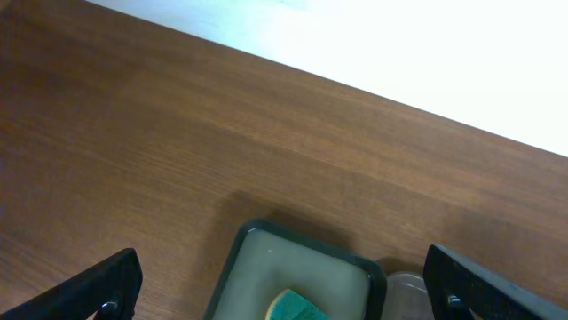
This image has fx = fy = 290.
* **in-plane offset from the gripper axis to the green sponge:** Right 7 mm; down 222 mm.
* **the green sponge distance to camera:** 328 mm.
